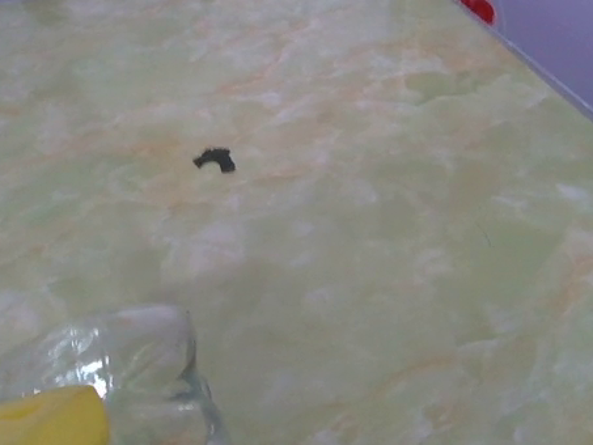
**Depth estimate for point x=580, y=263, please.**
193 millimeters

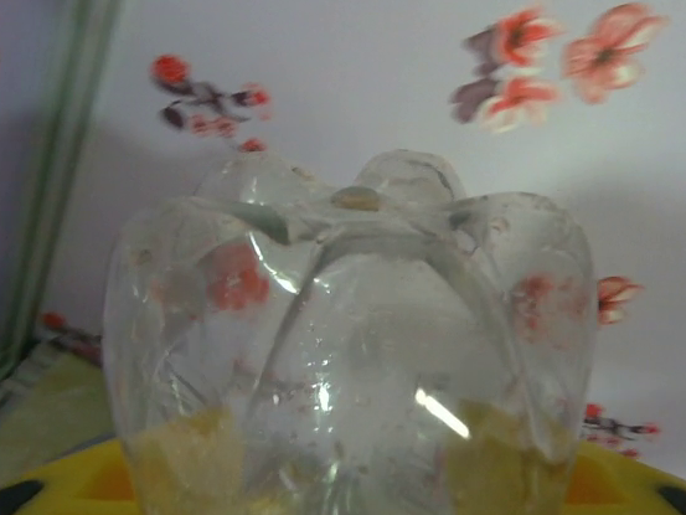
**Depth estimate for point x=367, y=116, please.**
408 millimeters

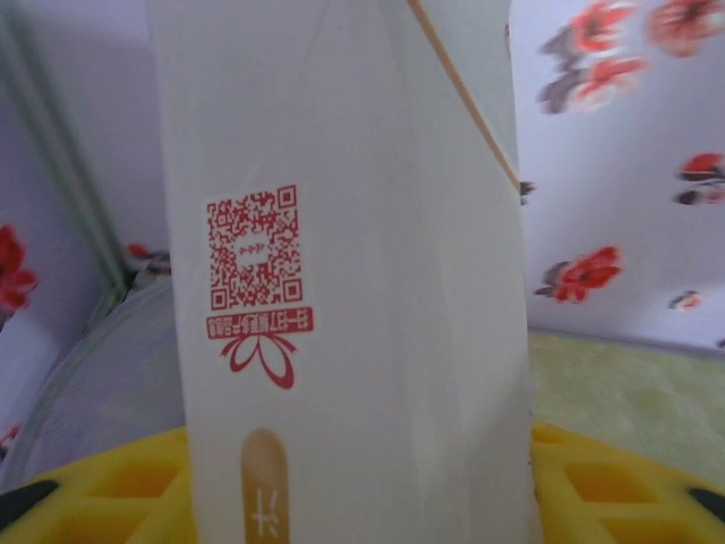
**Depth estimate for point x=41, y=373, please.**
502 millimeters

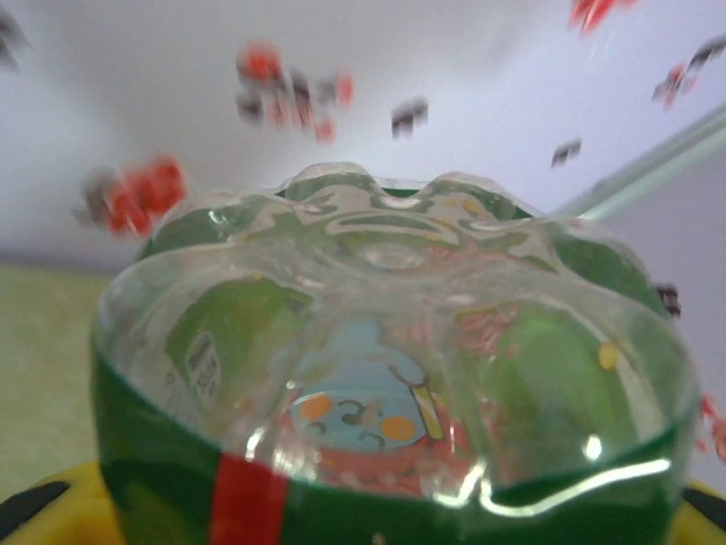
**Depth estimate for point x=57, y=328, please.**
424 millimeters

